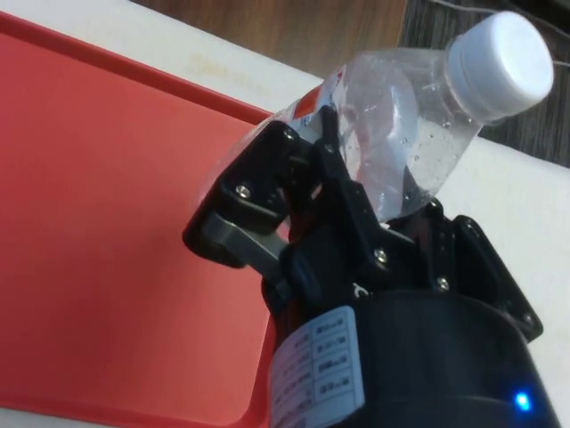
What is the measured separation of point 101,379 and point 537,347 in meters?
0.400

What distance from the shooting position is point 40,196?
0.393 metres

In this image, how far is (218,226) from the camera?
6.07 inches

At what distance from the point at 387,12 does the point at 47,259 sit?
0.398m

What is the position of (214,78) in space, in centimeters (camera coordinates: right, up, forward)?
(-6.1, 12.3, 45.7)

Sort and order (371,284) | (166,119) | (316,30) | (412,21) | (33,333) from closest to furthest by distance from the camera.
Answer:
(371,284) → (33,333) → (166,119) → (316,30) → (412,21)

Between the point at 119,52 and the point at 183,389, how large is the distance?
267 mm

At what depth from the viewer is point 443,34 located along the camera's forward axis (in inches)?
58.90

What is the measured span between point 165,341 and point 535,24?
5.081ft

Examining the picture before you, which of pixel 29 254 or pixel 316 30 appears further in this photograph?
pixel 316 30

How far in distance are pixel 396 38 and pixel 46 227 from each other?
377 mm

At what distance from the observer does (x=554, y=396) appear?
0.526 meters

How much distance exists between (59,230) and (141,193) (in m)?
0.064

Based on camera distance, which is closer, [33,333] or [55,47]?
[33,333]

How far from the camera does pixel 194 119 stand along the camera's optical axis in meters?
0.444

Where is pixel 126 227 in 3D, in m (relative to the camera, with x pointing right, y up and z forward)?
(-0.121, -0.003, 0.411)

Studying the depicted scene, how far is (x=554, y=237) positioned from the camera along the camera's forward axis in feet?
1.833

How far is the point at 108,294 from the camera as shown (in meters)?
0.398

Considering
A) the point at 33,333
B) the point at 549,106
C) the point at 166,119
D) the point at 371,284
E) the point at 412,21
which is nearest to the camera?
the point at 371,284

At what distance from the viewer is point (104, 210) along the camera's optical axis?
407 mm

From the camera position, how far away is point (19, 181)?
0.390 m

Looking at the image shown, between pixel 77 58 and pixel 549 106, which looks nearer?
pixel 77 58

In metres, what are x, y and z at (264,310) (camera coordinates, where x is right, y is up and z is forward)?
(-0.018, -0.070, 0.440)
